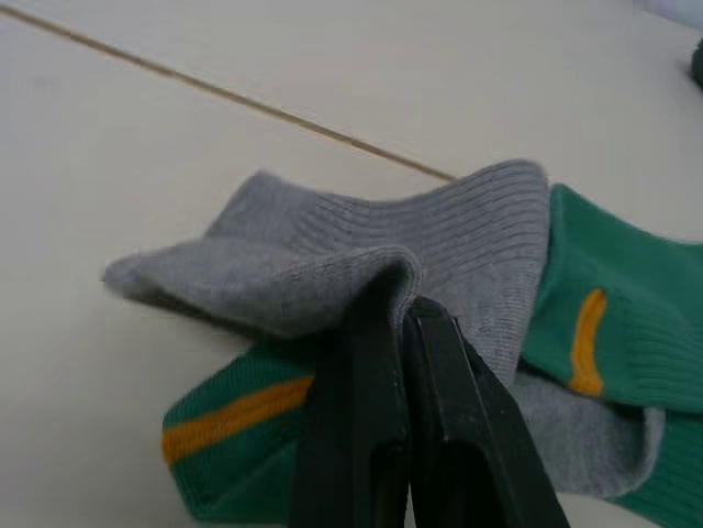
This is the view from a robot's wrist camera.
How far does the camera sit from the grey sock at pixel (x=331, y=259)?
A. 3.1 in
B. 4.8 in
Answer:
A
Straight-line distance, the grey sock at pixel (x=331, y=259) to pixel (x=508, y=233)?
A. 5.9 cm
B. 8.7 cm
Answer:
A
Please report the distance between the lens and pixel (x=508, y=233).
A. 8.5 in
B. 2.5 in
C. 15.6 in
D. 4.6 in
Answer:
D
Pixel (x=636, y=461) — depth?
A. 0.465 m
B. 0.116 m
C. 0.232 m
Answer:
B
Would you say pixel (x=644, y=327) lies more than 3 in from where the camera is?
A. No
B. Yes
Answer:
B
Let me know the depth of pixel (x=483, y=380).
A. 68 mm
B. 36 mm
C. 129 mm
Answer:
A
